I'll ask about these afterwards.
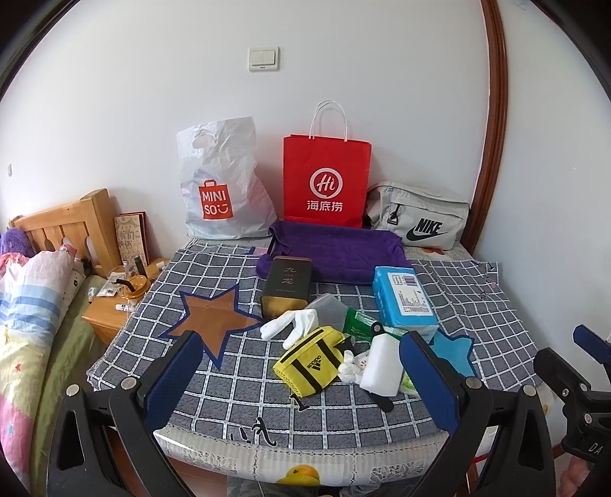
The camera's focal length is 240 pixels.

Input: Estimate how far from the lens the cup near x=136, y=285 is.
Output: That's 501 mm.
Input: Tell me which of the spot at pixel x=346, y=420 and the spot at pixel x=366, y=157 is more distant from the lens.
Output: The spot at pixel x=366, y=157 is more distant.
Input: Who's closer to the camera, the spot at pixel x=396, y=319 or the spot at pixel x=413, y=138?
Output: The spot at pixel x=396, y=319 is closer to the camera.
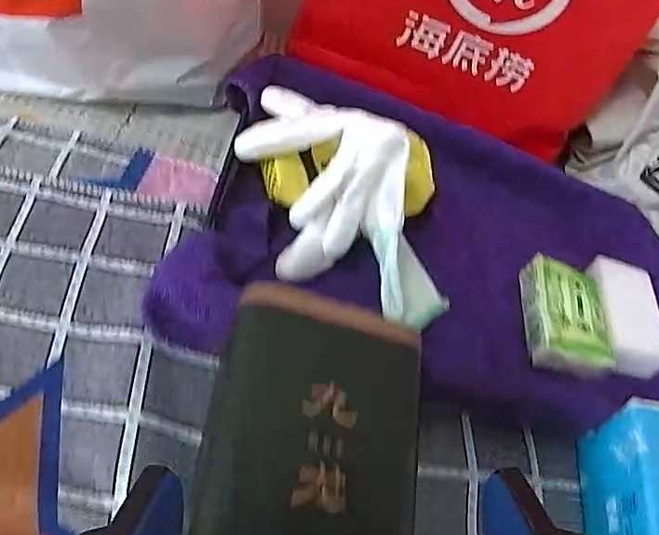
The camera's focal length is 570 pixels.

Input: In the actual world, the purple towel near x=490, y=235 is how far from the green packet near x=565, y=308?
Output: I get 79 mm.
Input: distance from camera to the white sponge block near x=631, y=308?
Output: Depth: 357 mm.
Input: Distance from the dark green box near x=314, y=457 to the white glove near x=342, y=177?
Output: ~149 mm
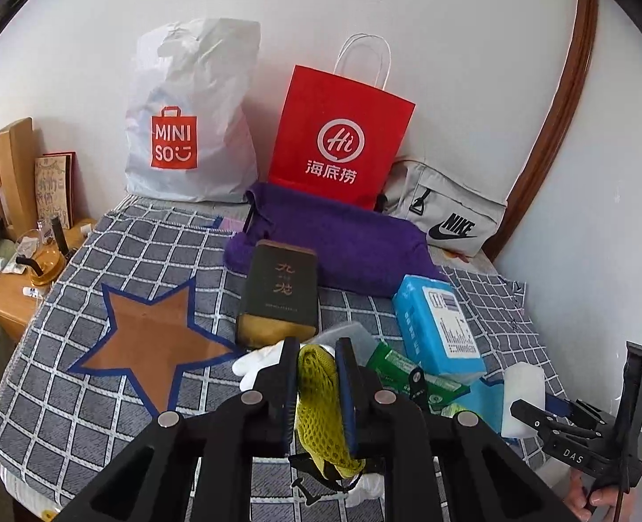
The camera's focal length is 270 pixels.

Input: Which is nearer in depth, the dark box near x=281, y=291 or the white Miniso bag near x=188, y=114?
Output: The dark box.
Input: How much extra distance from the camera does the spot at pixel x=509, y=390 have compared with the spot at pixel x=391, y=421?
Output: It's 154 mm deeper.
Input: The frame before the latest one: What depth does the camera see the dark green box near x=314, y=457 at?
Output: About 188 mm.
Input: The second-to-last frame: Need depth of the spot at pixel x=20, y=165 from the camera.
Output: Its depth is about 291 mm.
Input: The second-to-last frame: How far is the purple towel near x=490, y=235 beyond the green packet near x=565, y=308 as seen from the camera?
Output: That's about 52 mm.
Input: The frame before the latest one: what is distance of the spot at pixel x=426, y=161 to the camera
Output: Roughly 355 mm.
